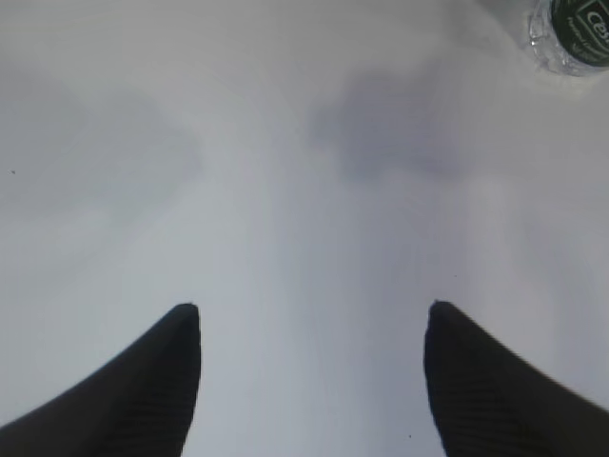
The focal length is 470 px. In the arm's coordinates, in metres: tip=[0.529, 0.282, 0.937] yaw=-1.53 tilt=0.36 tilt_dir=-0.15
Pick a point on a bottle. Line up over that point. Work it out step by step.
Bottle: pixel (567, 29)
Going straight down, the gripper lands at: (290, 263)
Error right in the image ≈ 0.145 m
Error up in the image ≈ 0.130 m
Image right, in the arm's axes = (cos(yaw), sin(yaw)) = (cos(-1.53), sin(-1.53)) = (0.041, -0.999)
Image up, in the arm's axes = (-sin(yaw), cos(yaw)) = (0.999, 0.041)
Move = error right · image right + error up · image up = 0.145 · (0.041, -0.999) + 0.130 · (0.999, 0.041) = (0.136, -0.140) m
Goal = tip + move = (0.529, 0.282) + (0.136, -0.140) = (0.665, 0.142) m
Distance to move = √(0.136² + (-0.140)²) = 0.195 m
Lined up before moving (within 0.02 m)? 0.195 ≥ 0.02, so no
